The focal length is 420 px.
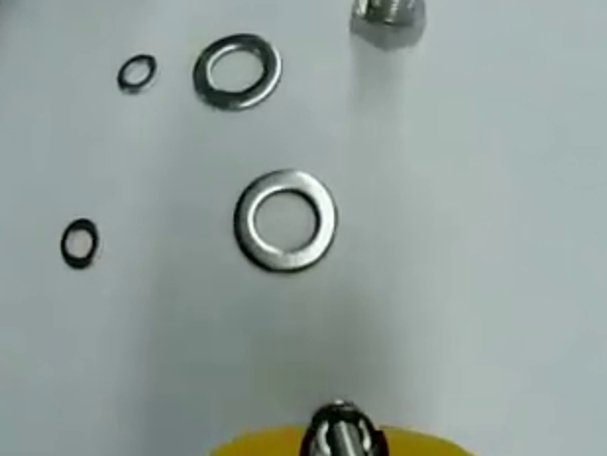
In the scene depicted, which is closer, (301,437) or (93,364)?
(301,437)

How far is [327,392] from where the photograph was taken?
13.4cm

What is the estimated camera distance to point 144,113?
0.155m

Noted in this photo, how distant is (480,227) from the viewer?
0.145 metres

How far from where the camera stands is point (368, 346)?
0.450 ft

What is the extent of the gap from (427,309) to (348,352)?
0.103 feet

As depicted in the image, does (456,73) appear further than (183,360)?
Yes

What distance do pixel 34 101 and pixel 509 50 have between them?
0.717 feet

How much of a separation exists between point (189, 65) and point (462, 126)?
0.113m

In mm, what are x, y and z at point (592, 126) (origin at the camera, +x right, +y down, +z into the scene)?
(131, -49, 154)

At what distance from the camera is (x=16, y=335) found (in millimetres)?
138

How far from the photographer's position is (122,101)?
0.157 m

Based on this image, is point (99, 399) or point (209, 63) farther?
point (209, 63)

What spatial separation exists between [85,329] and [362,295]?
0.104 m

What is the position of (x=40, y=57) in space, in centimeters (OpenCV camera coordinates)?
(-13.0, -8.5, 16.4)

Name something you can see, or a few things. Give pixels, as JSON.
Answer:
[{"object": "bolt", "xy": [346, 443]}]

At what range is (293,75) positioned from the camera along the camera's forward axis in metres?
0.157

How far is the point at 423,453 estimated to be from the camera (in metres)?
0.085
